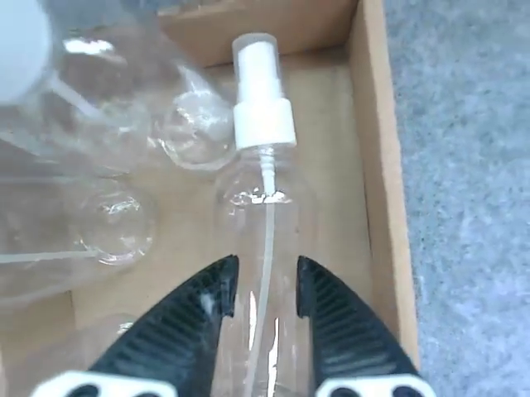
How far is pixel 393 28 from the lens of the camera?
0.154 metres

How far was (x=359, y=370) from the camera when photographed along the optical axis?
0.264ft

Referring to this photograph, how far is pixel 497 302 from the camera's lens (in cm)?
14.9

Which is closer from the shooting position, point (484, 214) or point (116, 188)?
point (484, 214)

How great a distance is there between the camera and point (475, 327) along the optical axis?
0.150 meters

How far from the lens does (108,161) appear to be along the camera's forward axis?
0.170 m

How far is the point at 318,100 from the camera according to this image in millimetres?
156

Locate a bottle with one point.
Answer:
(265,208)

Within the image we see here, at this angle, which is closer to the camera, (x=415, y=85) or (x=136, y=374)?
(x=136, y=374)

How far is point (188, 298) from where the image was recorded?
0.105m

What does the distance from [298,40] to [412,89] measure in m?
0.051

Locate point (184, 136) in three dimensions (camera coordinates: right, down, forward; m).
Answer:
(-0.040, -0.028, 0.166)

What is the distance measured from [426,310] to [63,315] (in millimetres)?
158

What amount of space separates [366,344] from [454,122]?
0.103 m

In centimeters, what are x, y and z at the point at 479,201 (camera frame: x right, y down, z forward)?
(8.2, 0.1, 14.9)

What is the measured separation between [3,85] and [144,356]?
0.060 m

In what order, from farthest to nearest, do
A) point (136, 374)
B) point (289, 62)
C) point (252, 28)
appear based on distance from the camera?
point (289, 62)
point (252, 28)
point (136, 374)

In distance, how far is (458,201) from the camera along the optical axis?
151mm
